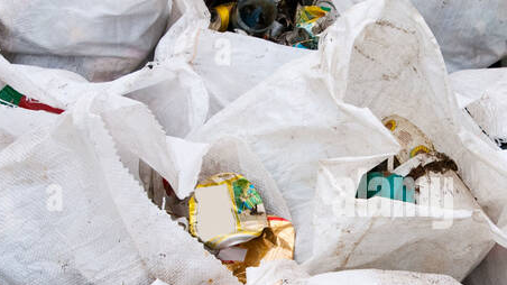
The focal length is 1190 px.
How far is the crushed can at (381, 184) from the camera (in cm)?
189.1
